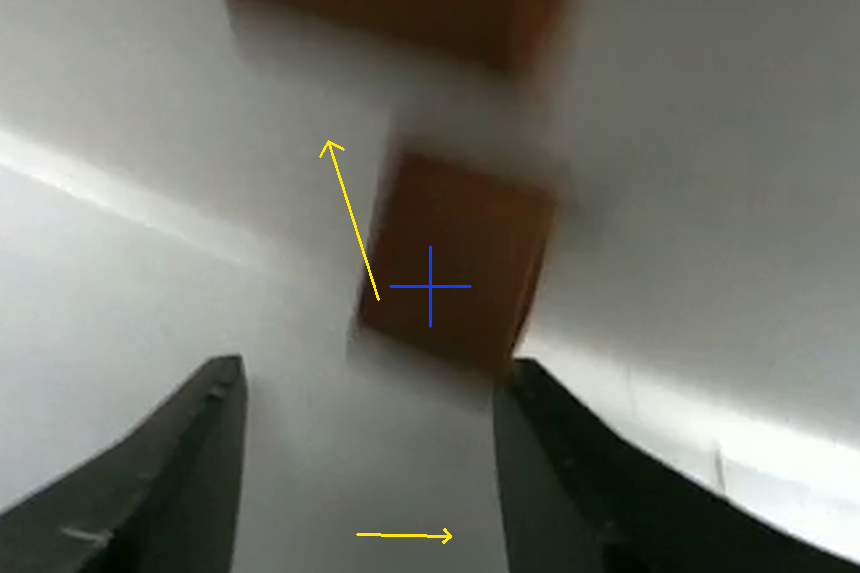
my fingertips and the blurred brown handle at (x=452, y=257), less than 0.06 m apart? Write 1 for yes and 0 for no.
1

